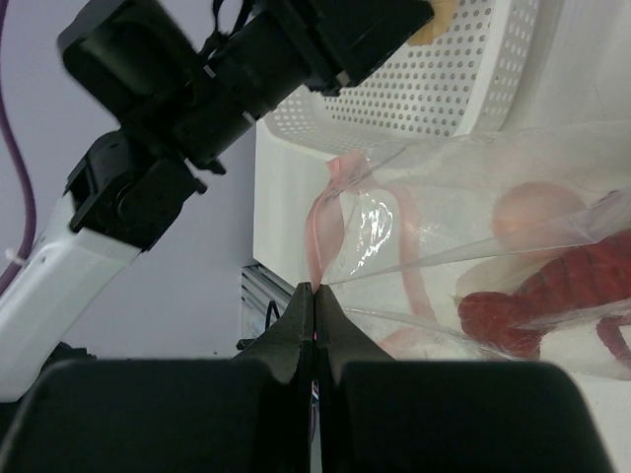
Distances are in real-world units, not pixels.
the point at (155,147) ↔ the point at (605,35) distance:
32 cm
range offset the point at (605,35) behind the point at (335,344):
18 cm
camera-to-point at (272,106) distance:
28 cm
the point at (245,325) camera range:
88 cm
the point at (63,25) distance from viewpoint:
56 cm
Euclidean distance the point at (335,344) to the point at (276,82):
22 cm
the point at (245,325) to the point at (63,25) straight line:
64 cm
